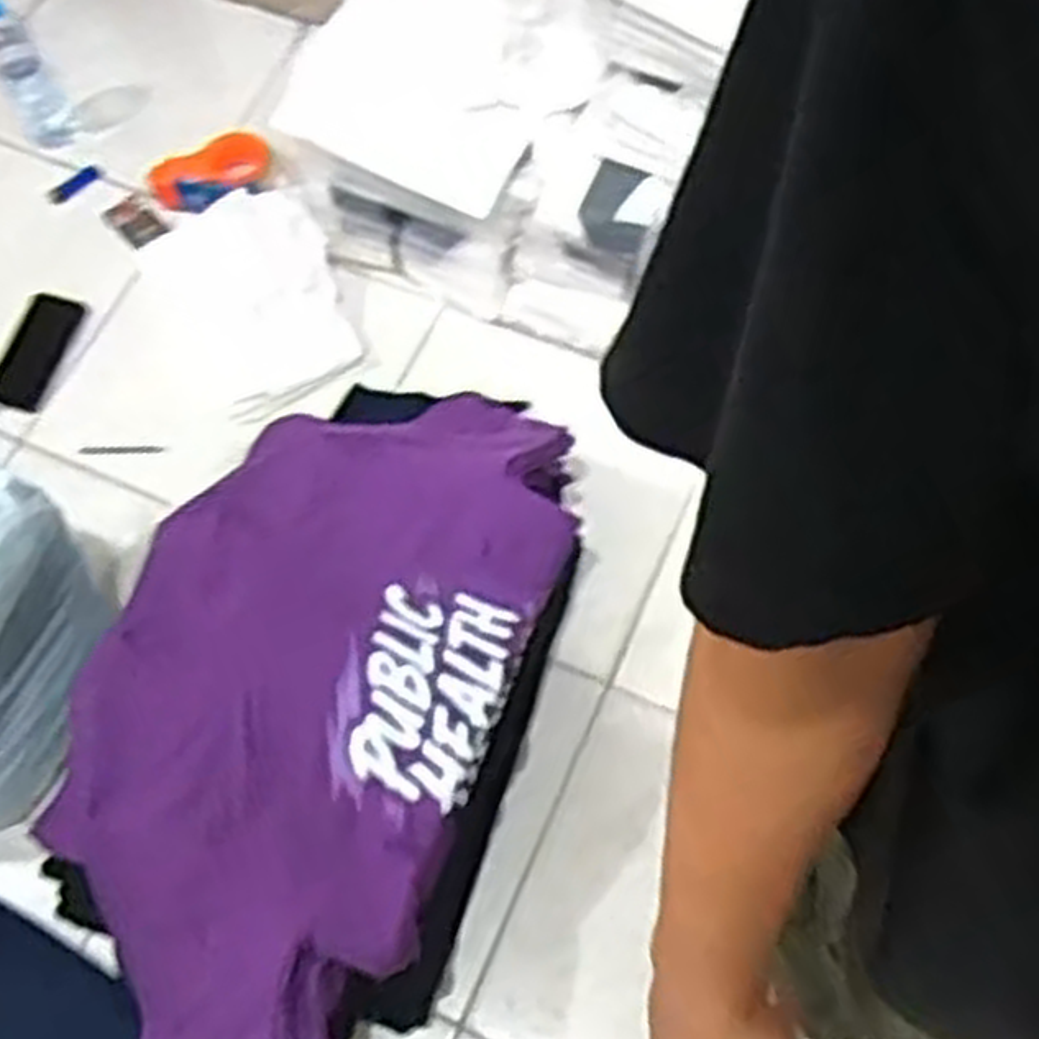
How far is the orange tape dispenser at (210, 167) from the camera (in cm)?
163.9
